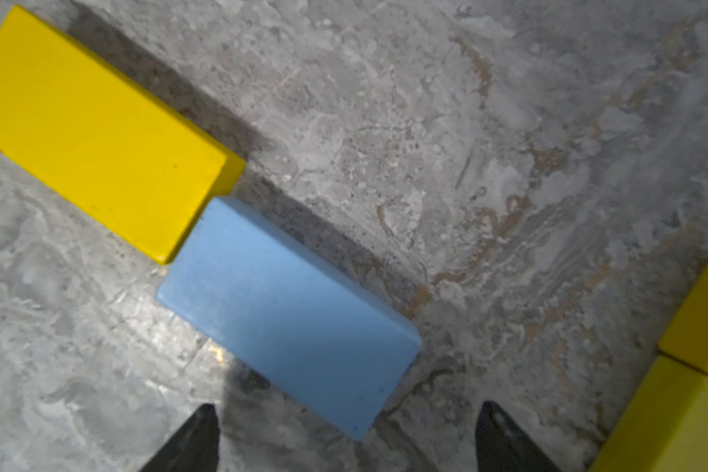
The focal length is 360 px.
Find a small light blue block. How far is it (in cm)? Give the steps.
Pixel: (247, 285)
Endpoints: (186, 241), (393, 388)
Size in the image = √((393 - 186)² + (388 - 241)²) = 254 px
Physical size ≈ 5.9 cm
Distance = focal length × physical size / size in the image = 360 × 5.9 / 254 = 8.4 cm
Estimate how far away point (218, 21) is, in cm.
9.8
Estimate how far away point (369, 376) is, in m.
0.085
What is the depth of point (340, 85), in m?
0.099
